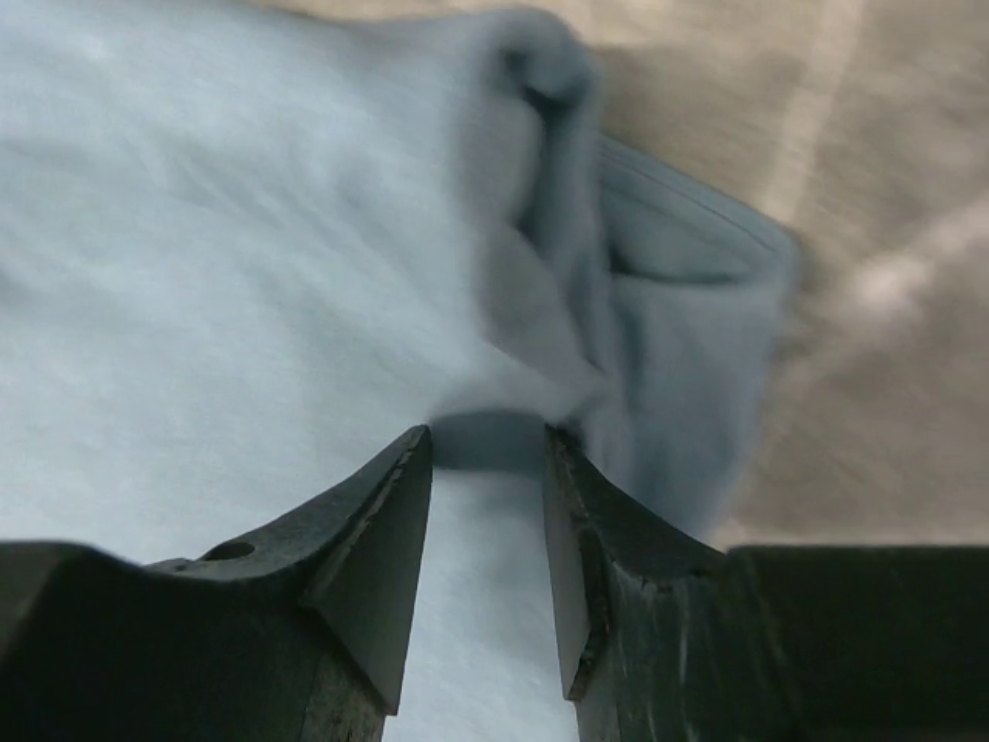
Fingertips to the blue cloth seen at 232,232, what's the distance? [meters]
It's 0.085 meters.

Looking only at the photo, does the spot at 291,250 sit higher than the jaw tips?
Yes.

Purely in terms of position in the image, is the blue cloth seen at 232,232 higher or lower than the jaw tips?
In the image, the blue cloth seen at 232,232 appears higher than the jaw tips.

